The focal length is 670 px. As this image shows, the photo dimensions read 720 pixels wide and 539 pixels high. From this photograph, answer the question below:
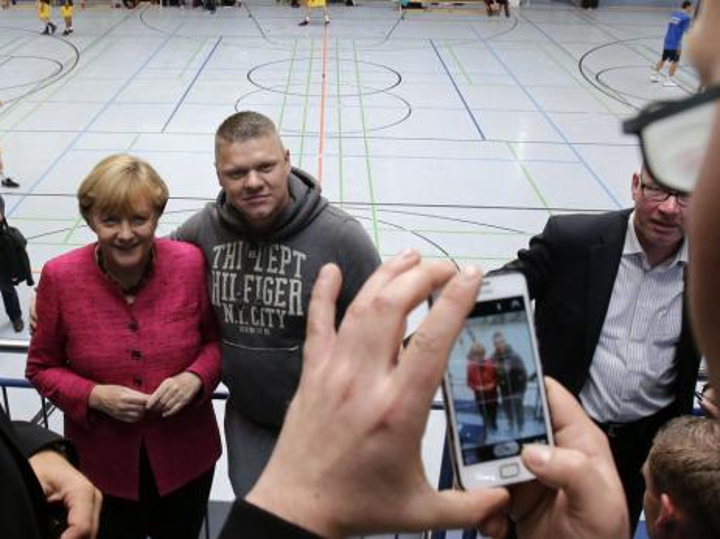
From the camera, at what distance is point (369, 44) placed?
66.0 feet

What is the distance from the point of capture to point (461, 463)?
1393 mm

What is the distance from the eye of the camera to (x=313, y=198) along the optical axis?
3188 mm

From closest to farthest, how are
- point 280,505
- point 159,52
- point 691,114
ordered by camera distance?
point 691,114 < point 280,505 < point 159,52

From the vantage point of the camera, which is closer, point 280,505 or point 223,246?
point 280,505

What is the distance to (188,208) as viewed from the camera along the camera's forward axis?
9636mm

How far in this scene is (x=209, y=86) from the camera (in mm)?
15522

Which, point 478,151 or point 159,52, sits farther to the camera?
point 159,52

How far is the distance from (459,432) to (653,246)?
214cm

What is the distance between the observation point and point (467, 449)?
4.60 feet

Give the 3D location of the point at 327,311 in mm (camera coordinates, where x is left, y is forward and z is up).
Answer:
(51, 1041, -65)

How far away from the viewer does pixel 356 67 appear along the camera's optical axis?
17.6 metres

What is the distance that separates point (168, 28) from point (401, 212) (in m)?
15.0

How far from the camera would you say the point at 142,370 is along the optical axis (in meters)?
2.80

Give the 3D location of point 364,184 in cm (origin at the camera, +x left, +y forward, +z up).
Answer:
(-7, 1078, 137)

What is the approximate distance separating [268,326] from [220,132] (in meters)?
1.03

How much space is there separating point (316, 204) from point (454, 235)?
6402mm

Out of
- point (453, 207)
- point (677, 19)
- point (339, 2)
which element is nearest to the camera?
point (453, 207)

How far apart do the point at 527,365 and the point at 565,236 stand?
1869 mm

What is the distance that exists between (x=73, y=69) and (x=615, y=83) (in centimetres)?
1349

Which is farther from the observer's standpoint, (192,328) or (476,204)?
(476,204)

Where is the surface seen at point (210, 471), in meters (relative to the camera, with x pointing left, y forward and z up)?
(0.69, 3.09, -0.93)

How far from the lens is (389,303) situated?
0.92 m
